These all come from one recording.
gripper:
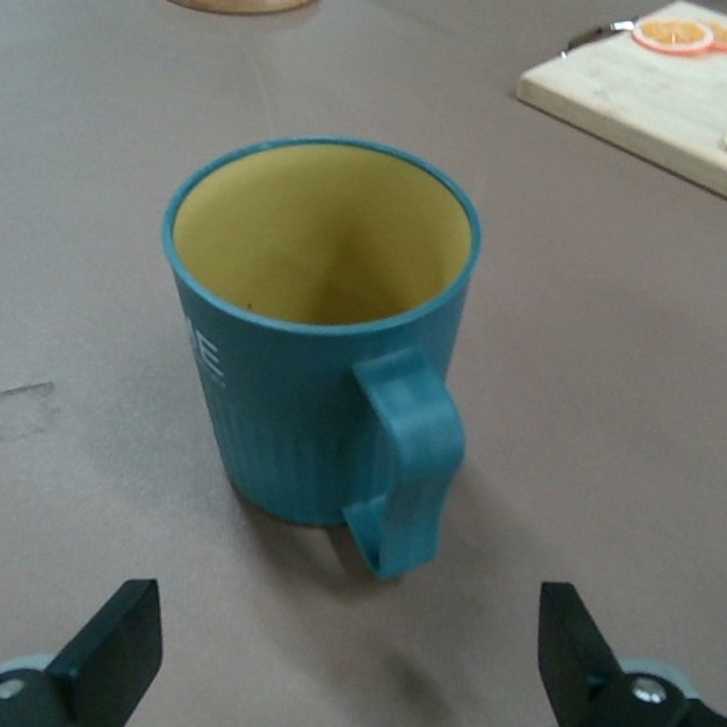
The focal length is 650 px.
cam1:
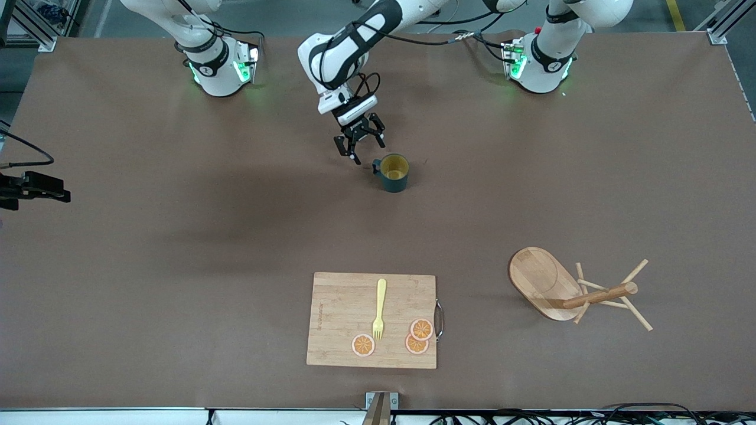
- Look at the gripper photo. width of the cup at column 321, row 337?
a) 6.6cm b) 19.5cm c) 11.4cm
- a)
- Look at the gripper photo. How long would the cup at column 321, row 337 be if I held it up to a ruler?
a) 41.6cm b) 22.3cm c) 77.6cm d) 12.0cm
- d)
